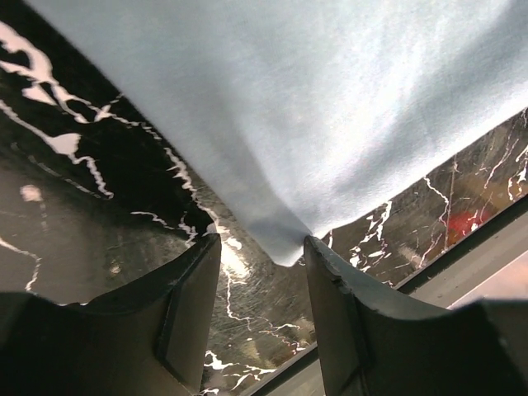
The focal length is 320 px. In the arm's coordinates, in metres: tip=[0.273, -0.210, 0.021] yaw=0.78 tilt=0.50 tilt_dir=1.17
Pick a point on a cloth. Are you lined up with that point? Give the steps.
Cloth: at (308, 107)
Spot straight below the gripper: (261, 242)
Gap right in the picture ≈ 0.017 m
Gap up in the picture ≈ 0.064 m
Picture right, in the arm's axes = (cos(yaw), sin(yaw)) = (cos(0.78), sin(0.78)) = (0.711, 0.703)
Picture up, in the arm's axes = (-sin(yaw), cos(yaw)) = (-0.703, 0.711)
Move = gap right × picture right + gap up × picture up = 0.017 × (0.711, 0.703) + 0.064 × (-0.703, 0.711) = (-0.033, 0.057) m
Target = tip + move = (0.273, -0.210) + (-0.033, 0.057) = (0.240, -0.153) m
Length of the move = √((-0.033)² + 0.057²) = 0.066 m
Lined up (within 0.02 m)? 0.066 ≥ 0.02, so no
